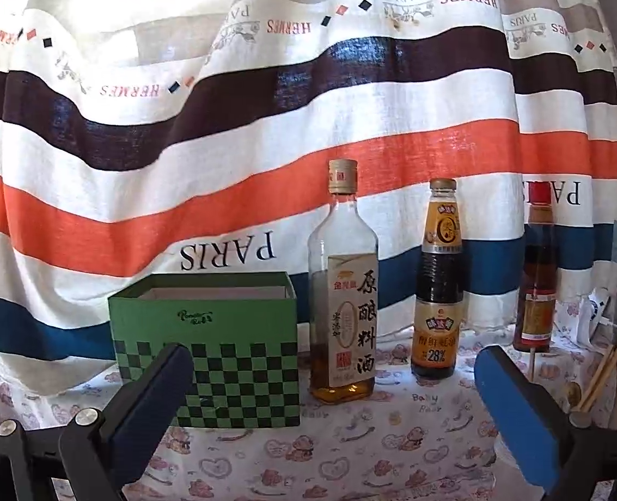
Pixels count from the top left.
Depth of the spot at pixel (468, 438) from the viewer?
(1) 13.5 inches
(2) 19.5 inches
1
How far from the camera would you say the spot at pixel (380, 105) is?
(1) 14.0 inches
(2) 4.7 inches
(3) 8.1 inches
1
Which is nearer to us in this shot, the spot at pixel (122, 374) or the spot at pixel (389, 402)?
(1) the spot at pixel (122, 374)
(2) the spot at pixel (389, 402)
1
Report the depth difference of the spot at pixel (529, 261) with respect to the spot at pixel (159, 197).
(1) 3.5 inches
(2) 11.7 inches
(3) 6.4 inches
(4) 21.2 inches
1
Is the gap between the camera and the spot at pixel (277, 426) smaller than 30 inches?
(1) No
(2) Yes
2
Length of the straight line joining the spot at pixel (277, 426) and the spot at pixel (468, 438)?
(1) 18.9 inches
(2) 36.5 inches
(3) 9.8 inches
(4) 70.5 inches
3
